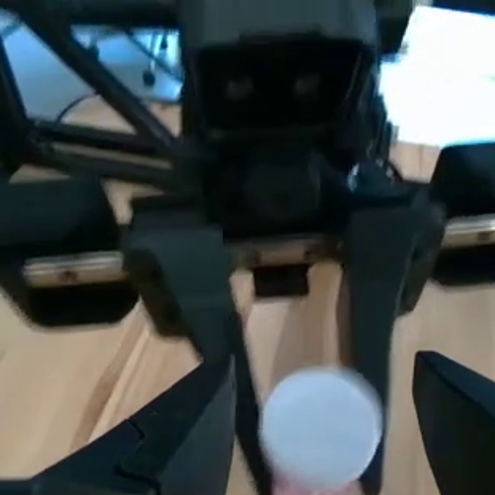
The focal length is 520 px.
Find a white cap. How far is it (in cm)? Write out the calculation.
Location: (322, 419)
Opposite edges: (260, 429), (382, 429)
Apparent span = 382 − 260 = 122 px
True span ≈ 2.6 cm
Distance from the camera = focal length × true span ÷ apparent span = 520 × 2.6 ÷ 122 = 11.1 cm
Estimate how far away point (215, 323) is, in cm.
14.9
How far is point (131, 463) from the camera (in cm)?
6.1
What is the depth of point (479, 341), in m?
0.47
